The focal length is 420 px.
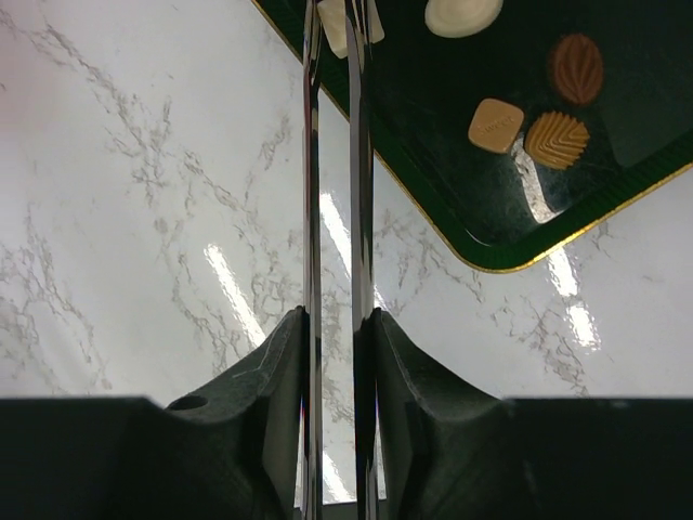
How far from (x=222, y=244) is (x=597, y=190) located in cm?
25.0

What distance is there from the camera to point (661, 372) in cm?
25.5

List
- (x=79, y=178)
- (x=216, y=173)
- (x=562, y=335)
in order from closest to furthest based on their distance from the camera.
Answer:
(x=562, y=335), (x=216, y=173), (x=79, y=178)

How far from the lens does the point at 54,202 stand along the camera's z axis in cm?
36.2

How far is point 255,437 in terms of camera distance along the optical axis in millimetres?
64

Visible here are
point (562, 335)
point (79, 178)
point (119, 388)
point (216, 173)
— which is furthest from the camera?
point (119, 388)

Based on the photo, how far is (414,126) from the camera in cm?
25.0

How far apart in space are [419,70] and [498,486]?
0.787 feet

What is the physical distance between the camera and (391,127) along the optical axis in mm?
254

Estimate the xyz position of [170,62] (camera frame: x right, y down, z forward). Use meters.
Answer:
(-0.119, -0.136, 0.288)

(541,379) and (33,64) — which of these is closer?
(541,379)

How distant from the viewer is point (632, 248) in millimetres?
238

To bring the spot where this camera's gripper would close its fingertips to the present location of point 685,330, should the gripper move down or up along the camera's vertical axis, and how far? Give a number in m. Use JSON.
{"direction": "down", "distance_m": 0.020}

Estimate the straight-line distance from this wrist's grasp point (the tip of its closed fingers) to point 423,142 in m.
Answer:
0.146

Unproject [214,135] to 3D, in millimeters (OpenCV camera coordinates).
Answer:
(-91, -88, 296)

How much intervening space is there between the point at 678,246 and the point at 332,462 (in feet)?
0.962

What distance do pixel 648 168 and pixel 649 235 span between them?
41mm

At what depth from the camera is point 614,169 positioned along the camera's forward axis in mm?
226

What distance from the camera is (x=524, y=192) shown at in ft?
0.799

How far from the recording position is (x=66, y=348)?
0.419 meters

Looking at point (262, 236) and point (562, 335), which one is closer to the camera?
point (562, 335)

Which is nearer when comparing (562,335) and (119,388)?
(562,335)

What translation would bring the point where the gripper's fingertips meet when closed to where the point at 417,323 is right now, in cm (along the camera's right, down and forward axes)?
(5.2, 2.3, 14.5)

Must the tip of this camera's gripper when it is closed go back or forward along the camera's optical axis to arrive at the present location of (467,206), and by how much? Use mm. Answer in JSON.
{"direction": "forward", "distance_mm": 107}

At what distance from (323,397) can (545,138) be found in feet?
0.799

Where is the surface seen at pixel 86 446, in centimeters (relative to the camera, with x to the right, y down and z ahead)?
(-2.0, 1.4, 3.2)
